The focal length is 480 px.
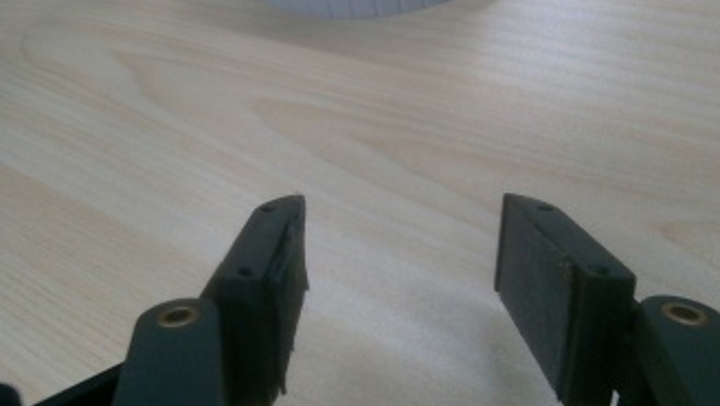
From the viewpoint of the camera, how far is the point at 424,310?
0.433 ft

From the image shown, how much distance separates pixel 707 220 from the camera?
0.129 metres

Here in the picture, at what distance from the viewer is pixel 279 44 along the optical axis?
202mm

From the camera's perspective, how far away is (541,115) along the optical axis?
0.519ft

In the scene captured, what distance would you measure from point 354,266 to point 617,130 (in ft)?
0.305

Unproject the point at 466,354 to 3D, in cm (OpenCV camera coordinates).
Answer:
(2.8, 3.9, 12.4)

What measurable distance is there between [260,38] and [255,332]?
167mm

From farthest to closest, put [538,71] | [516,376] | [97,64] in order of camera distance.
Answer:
[97,64], [538,71], [516,376]

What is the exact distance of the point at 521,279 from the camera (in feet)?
0.294

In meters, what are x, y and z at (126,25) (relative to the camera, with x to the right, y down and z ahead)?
(-0.115, -0.087, 0.232)

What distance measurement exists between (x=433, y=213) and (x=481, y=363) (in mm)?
46

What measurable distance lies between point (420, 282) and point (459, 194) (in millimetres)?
31

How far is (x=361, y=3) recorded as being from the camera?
19.7 cm

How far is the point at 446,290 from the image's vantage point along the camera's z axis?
13.4 centimetres

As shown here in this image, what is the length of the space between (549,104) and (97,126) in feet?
0.581

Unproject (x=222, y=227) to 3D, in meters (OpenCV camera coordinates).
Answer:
(-0.046, 0.008, 0.159)

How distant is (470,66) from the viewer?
17.6 centimetres

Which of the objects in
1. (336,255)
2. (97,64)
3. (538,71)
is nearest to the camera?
(336,255)

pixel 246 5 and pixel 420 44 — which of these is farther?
pixel 246 5

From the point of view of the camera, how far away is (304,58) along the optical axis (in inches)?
7.69

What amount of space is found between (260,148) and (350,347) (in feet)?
0.266

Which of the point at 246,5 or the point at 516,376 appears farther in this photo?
the point at 246,5

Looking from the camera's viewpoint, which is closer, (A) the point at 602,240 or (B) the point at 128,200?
(A) the point at 602,240
